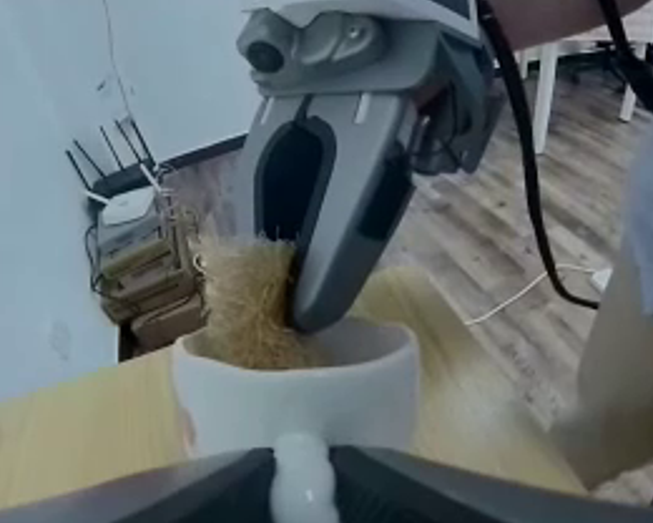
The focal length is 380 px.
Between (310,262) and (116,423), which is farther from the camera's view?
(116,423)

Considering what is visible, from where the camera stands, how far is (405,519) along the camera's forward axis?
0.08m

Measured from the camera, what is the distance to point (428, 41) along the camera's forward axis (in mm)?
123

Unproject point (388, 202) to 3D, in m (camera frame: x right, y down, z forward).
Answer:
(0.024, -0.023, 0.145)

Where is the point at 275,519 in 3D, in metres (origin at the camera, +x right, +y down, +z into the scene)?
(-0.013, 0.074, 0.096)

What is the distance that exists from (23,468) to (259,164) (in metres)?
0.27

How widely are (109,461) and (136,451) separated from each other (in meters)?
0.02

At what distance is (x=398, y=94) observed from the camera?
5.18 inches

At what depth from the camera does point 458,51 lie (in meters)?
0.14

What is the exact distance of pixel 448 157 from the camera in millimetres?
185

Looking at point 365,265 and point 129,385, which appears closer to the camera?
point 365,265

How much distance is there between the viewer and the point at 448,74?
137 millimetres

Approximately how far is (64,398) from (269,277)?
238 millimetres

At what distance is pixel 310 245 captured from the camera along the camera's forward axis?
5.86 inches

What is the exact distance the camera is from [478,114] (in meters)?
0.16

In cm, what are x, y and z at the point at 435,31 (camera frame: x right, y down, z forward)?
(4.1, -8.2, 12.3)

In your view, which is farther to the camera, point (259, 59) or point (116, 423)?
point (116, 423)

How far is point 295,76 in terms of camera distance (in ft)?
0.51

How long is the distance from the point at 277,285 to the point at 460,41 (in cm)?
12.1

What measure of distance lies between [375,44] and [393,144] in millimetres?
39

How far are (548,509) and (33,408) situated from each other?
1.128 feet
